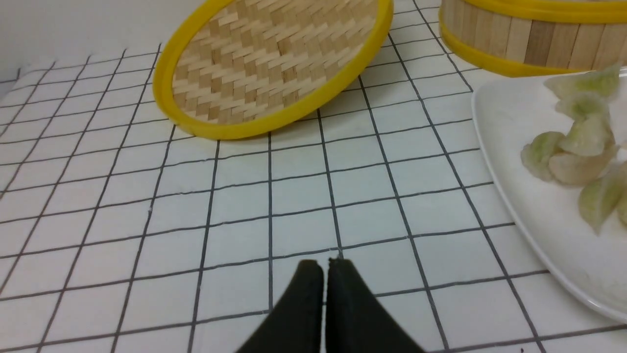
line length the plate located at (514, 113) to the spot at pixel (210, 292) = 10.7 inches.
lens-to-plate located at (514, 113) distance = 14.2 inches.
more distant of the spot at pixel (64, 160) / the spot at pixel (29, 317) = The spot at pixel (64, 160).
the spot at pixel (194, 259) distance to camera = 12.1 inches.
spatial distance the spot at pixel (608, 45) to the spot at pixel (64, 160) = 19.2 inches.
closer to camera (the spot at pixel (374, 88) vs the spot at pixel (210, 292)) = The spot at pixel (210, 292).
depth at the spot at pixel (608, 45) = 14.3 inches.
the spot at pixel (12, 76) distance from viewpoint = 22.7 inches.
